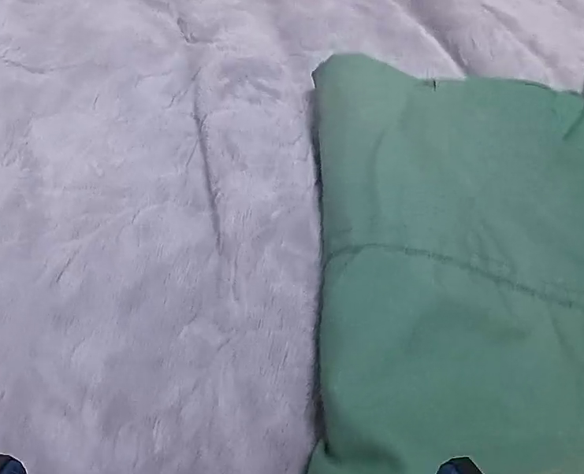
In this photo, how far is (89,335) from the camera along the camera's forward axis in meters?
0.17

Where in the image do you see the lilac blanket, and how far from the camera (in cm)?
(26, 221), 19.6 cm

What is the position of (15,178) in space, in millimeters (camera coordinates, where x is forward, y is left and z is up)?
(208, 131, 33)

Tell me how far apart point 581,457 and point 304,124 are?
19.9 centimetres

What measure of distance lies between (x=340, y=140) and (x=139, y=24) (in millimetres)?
162

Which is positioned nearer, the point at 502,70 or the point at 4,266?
the point at 4,266

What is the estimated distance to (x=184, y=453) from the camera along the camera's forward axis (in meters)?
0.15

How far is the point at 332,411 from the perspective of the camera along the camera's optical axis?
0.518ft

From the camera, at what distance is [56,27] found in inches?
10.97

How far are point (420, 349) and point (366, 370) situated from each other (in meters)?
0.02

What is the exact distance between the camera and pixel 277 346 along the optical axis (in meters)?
0.18

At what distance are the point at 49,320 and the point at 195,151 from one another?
0.10 meters

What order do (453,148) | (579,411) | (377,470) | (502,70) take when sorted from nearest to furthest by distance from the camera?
(377,470)
(579,411)
(453,148)
(502,70)

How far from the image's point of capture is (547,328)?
0.640 ft

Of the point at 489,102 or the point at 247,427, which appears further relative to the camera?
the point at 489,102

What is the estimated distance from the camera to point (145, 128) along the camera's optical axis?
23.4 centimetres

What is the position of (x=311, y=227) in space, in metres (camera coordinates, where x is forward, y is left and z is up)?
(0.211, -0.009, 0.004)

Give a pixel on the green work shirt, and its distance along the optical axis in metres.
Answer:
(523, 285), 0.204 metres

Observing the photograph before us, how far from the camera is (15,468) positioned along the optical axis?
0.285 ft
